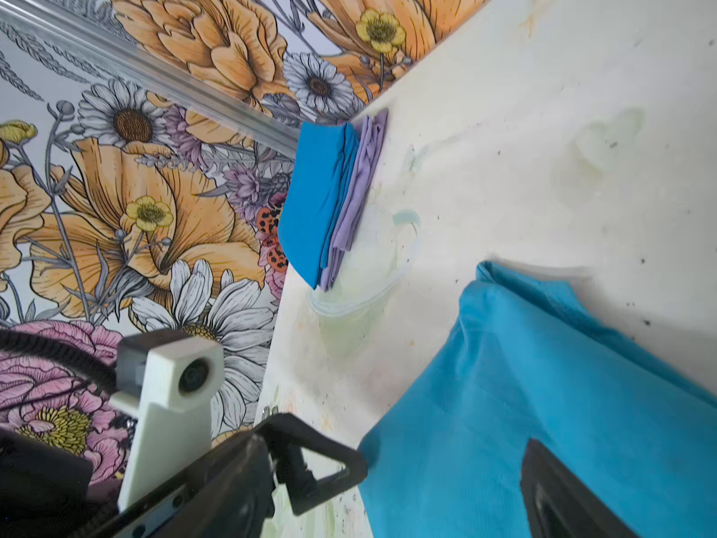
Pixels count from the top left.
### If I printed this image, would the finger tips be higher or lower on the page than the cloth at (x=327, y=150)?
lower

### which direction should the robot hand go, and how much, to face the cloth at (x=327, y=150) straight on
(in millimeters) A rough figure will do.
left: 91 mm and up: 54 mm

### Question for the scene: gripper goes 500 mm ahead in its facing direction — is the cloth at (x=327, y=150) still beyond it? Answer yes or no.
no

